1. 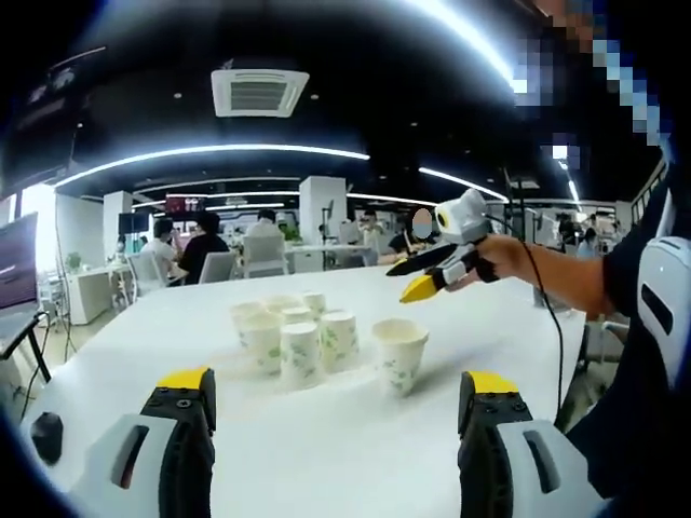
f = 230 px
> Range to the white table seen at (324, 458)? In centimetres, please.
Approximately 16.8 cm
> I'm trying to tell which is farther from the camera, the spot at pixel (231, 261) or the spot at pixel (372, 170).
The spot at pixel (372, 170)
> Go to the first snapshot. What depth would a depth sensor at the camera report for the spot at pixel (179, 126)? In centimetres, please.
Approximately 226.1 cm
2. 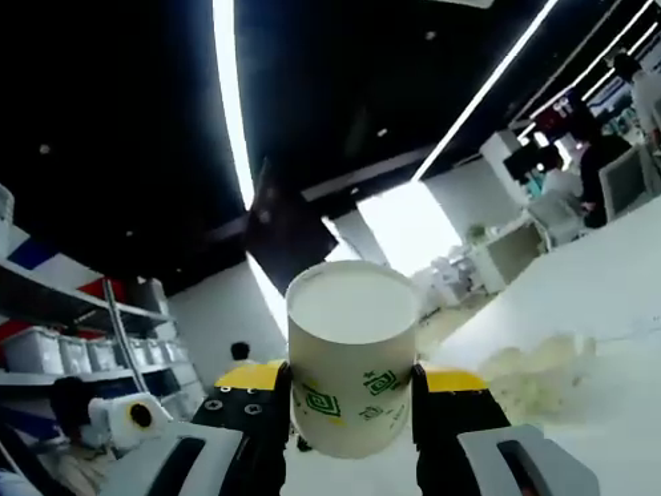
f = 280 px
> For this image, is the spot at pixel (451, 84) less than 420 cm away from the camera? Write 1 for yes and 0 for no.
1
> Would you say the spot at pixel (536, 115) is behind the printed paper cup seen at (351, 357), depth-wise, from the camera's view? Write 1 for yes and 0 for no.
1
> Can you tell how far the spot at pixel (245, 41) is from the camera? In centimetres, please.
Approximately 157.7 cm
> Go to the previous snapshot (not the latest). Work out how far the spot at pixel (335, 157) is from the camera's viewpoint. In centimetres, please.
Approximately 429.0 cm
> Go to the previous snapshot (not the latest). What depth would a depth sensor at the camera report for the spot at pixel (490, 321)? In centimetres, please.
Approximately 47.4 cm
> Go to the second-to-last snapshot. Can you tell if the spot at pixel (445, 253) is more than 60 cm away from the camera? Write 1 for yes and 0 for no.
0
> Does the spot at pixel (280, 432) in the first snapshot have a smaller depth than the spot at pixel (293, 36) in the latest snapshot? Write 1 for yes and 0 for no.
1
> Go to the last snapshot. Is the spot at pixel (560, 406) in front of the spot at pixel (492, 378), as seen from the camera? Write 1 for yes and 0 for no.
1
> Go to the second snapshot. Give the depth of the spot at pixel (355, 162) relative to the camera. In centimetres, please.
Approximately 419.5 cm
